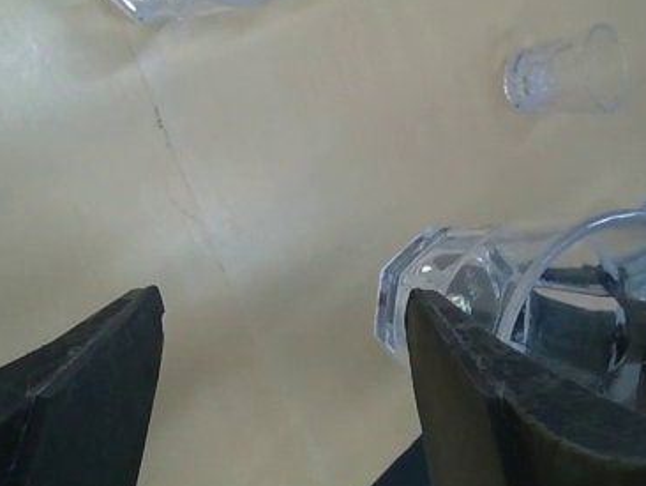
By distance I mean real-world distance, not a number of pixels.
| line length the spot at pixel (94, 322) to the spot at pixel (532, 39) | 20.3 in. |
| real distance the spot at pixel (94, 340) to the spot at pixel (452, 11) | 17.2 in. |
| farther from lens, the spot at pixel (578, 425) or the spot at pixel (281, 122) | The spot at pixel (281, 122). |
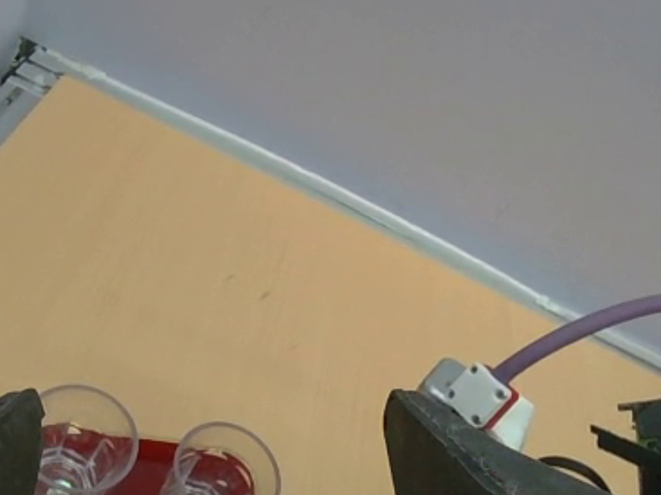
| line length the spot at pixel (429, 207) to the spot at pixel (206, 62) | 10.6 in. |
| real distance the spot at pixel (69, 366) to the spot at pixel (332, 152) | 14.7 in. |
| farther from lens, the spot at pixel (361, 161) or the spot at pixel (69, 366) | The spot at pixel (361, 161). |
